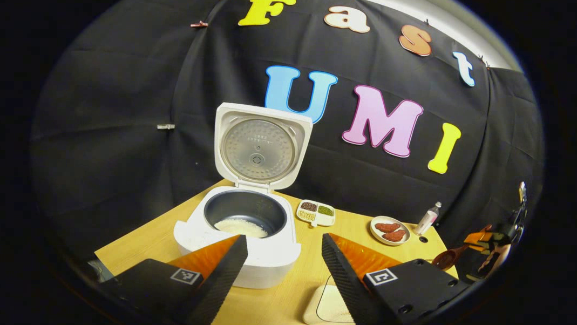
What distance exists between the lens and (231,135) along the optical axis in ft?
1.399

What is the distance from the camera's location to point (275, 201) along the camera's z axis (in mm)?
467

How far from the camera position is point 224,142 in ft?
1.427

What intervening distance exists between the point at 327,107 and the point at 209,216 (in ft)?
2.184

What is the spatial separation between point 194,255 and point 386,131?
2.715 feet

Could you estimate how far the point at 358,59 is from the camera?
0.612 m

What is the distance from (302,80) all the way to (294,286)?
0.866 meters

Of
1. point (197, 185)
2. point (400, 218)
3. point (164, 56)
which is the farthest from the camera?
point (197, 185)

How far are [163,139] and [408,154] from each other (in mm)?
1283

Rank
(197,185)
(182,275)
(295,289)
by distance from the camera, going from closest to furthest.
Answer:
(182,275) < (295,289) < (197,185)

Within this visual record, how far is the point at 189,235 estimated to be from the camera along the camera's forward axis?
0.239m

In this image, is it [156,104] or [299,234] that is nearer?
[299,234]

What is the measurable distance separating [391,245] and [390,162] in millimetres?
439

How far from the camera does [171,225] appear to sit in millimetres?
431

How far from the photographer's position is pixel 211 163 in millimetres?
896

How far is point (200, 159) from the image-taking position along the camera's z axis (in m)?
0.882

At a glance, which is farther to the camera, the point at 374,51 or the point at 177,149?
the point at 177,149

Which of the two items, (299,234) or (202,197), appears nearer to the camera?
(299,234)

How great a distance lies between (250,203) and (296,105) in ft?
1.731

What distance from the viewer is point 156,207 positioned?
78.6 cm

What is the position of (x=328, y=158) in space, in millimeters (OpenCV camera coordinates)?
(186, -21, 789)

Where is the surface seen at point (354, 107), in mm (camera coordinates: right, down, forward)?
(295, -275, 695)

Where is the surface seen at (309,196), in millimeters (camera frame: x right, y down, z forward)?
(108, 200, 864)
